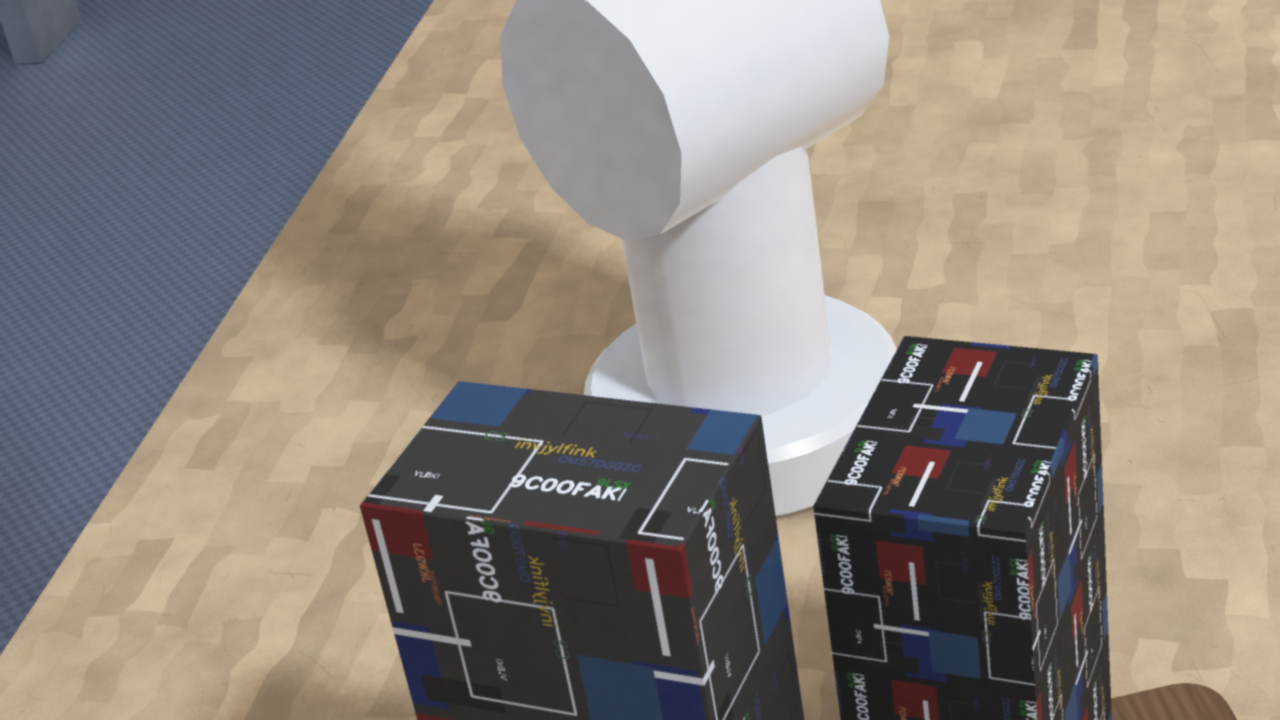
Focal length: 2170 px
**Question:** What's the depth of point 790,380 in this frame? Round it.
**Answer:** 91 centimetres.

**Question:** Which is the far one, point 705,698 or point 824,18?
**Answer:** Point 824,18.

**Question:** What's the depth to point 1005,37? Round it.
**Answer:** 126 centimetres.

